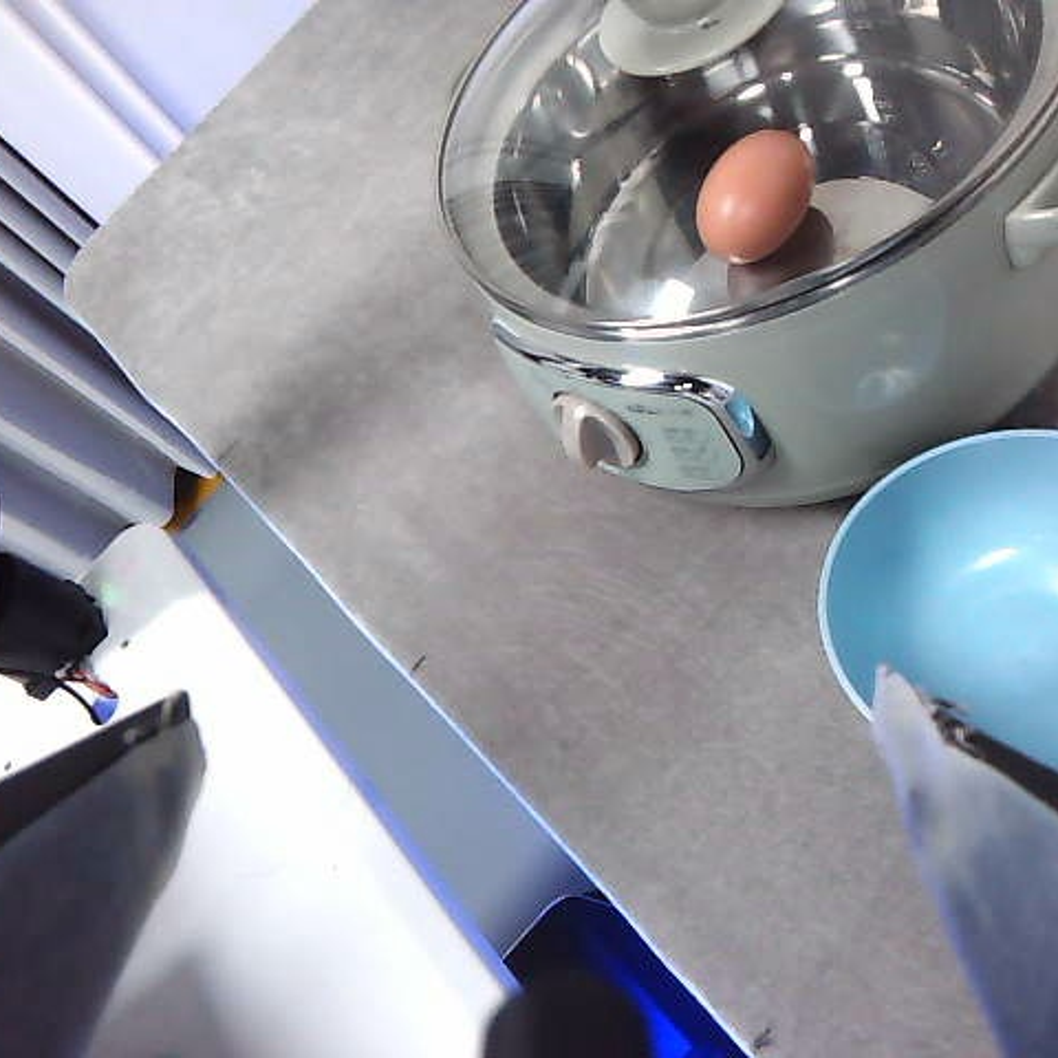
<question>What does the egg at pixel [754, 197] measure across? Report lengths in cm.</question>
<answer>It's about 4.3 cm across.</answer>
<question>I'd like the distance from the camera to the egg at pixel [754, 197]. Report lengths in cm.</question>
<answer>I'd say 39.6 cm.</answer>
